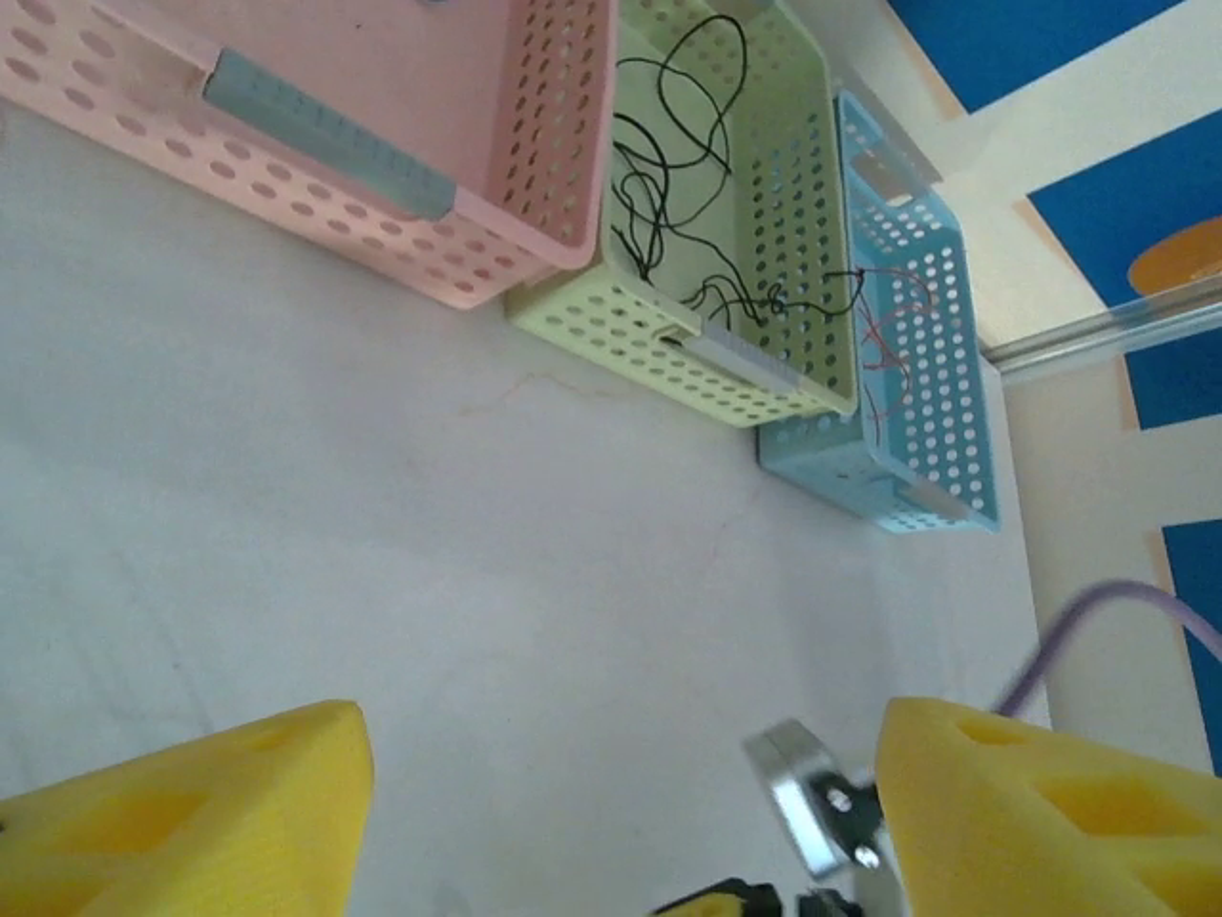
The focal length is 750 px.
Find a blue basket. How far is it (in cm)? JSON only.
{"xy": [825, 453], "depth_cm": 46.3}
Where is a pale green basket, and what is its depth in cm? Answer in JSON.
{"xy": [749, 373], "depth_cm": 38.6}
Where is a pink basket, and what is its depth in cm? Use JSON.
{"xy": [485, 94], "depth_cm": 39.3}
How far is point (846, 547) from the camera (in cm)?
56.1
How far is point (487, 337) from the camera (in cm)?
36.5
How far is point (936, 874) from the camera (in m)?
0.079
